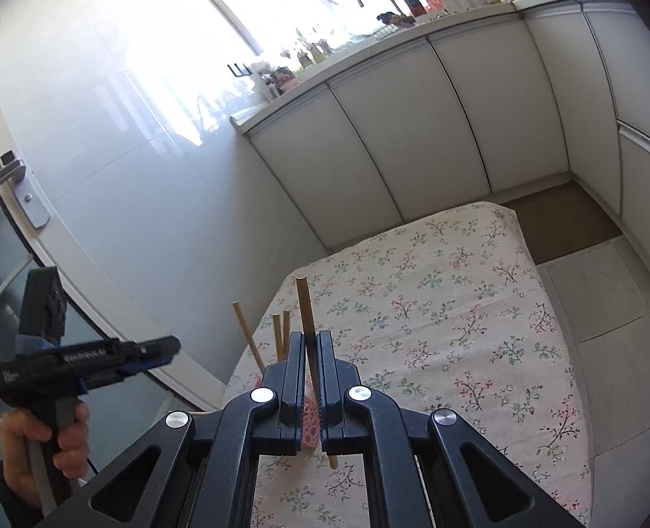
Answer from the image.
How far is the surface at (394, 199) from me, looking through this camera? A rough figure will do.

About 108 centimetres from the camera.

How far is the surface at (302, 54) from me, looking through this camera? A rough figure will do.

About 122 centimetres from the camera.

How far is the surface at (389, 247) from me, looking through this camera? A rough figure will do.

About 63 centimetres from the camera.

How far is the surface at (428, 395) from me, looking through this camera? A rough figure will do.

About 33 centimetres from the camera.

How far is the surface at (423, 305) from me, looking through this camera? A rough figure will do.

About 46 centimetres from the camera.

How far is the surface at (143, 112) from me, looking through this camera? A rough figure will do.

About 62 centimetres from the camera.

